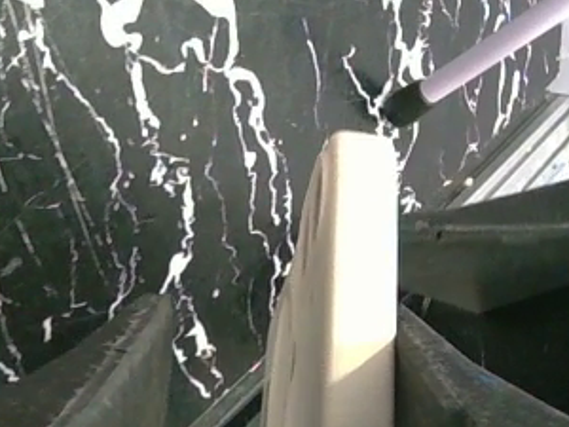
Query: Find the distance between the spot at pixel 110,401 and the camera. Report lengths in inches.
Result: 3.8 in
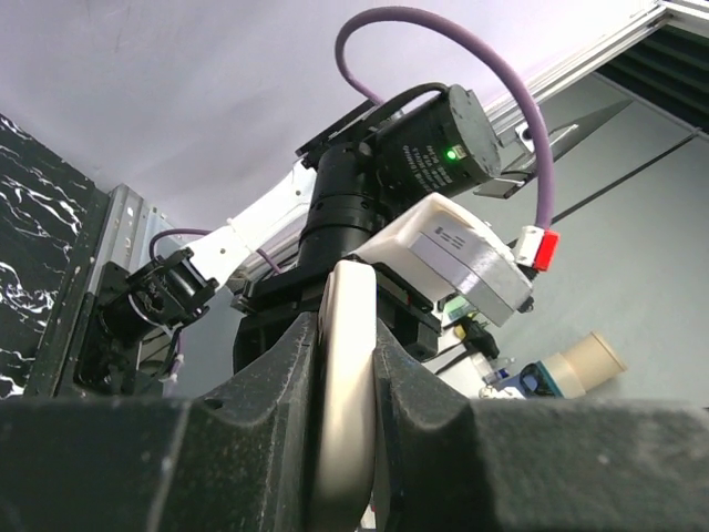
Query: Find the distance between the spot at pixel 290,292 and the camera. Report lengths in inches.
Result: 9.2 in
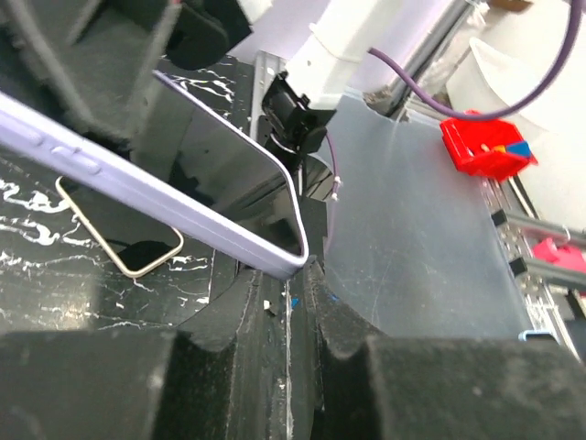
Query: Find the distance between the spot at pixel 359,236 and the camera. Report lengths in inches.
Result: 21.5 in
